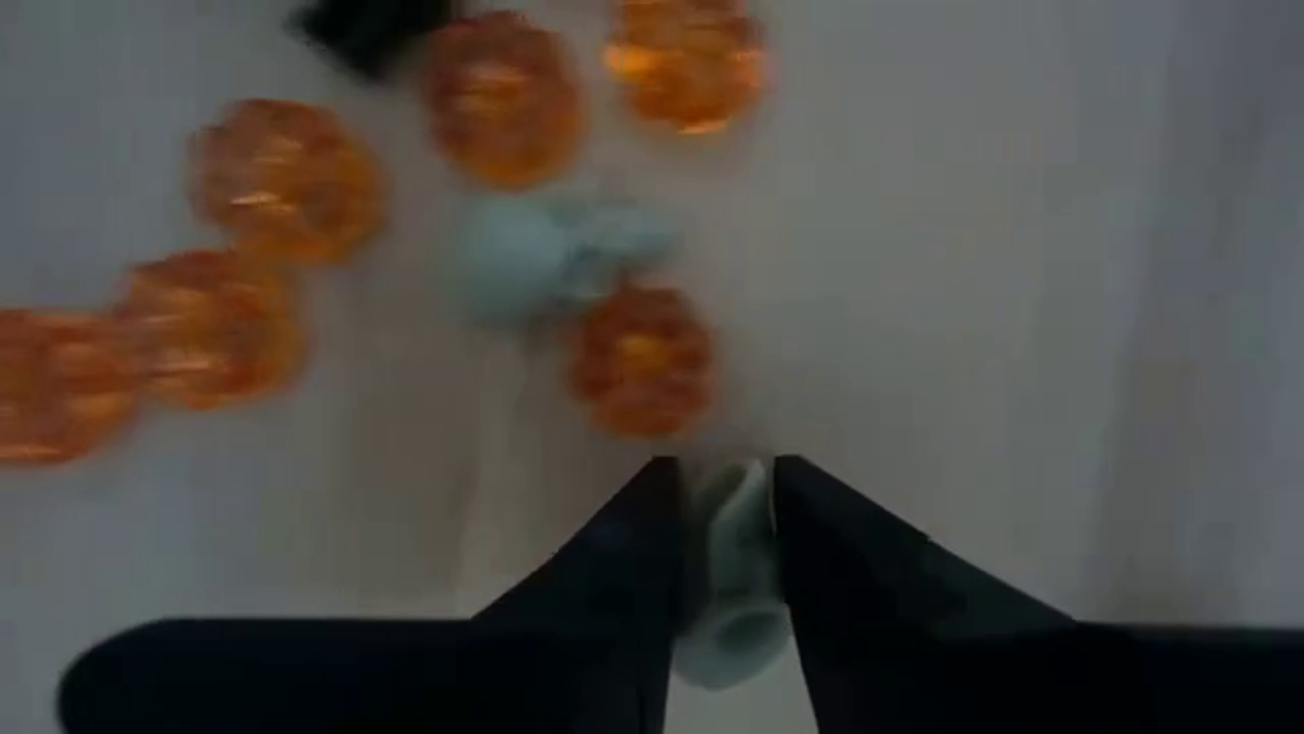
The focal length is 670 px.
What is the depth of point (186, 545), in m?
0.106
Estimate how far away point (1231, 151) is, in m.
0.114
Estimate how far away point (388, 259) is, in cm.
10.4
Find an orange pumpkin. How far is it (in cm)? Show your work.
Position in the image: (288, 186)
Edge pixels: (190, 181), (379, 181)
Apparent size = 379 - 190 = 189 px
True size ≈ 2.8 cm
Depth = focal length · true size / apparent size = 670 · 2.8 / 189 = 9.9 cm
